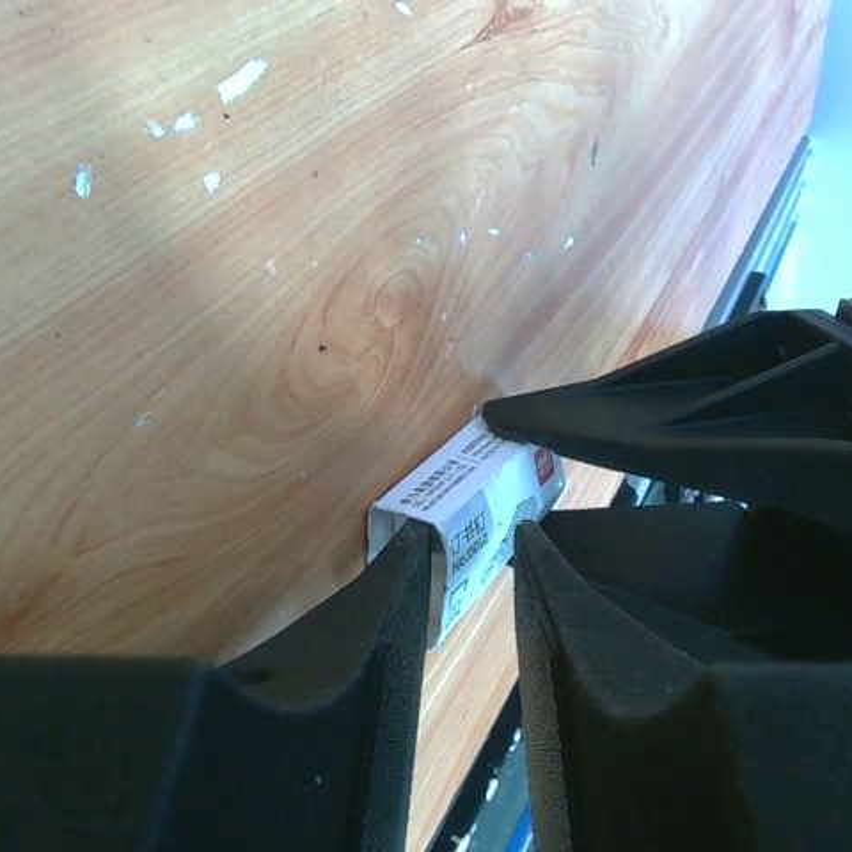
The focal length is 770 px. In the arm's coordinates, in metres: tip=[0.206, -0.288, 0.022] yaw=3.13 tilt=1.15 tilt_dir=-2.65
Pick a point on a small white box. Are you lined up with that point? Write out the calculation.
Small white box: at (489, 483)
Where the gripper would land if it went straight down: (412, 512)
Offset right in the picture ≈ 0.013 m
Offset up in the picture ≈ 0.003 m
Picture right, in the arm's axes = (cos(yaw), sin(yaw)) = (cos(3.13), sin(3.13)) = (-1.000, 0.012)
Picture up, in the arm's axes = (-sin(yaw), cos(yaw)) = (-0.012, -1.000)
Move = offset right * picture right + offset up * picture up = 0.013 * (-1.000, 0.012) + 0.003 * (-0.012, -1.000) = (-0.013, -0.003) m
Goal = tip + move = (0.206, -0.288) + (-0.013, -0.003) = (0.193, -0.291) m
Distance to move = sqrt((-0.013)^2 + (-0.003)^2) = 0.013 m
Lined up (within 0.02 m)? 0.013 < 0.02, so yes
